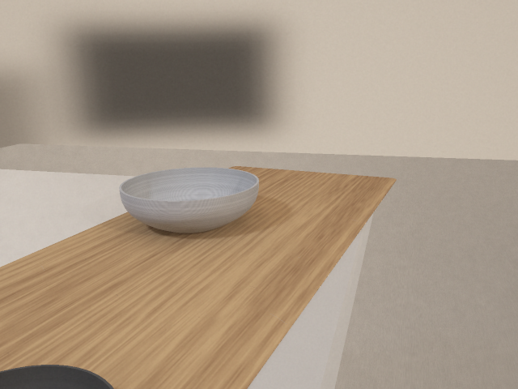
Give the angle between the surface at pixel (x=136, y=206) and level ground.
Around 83 degrees.
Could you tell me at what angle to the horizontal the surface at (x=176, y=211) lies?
Around 82 degrees.
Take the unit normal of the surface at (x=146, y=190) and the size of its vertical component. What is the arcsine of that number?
Around 24 degrees.
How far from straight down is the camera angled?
Around 74 degrees.
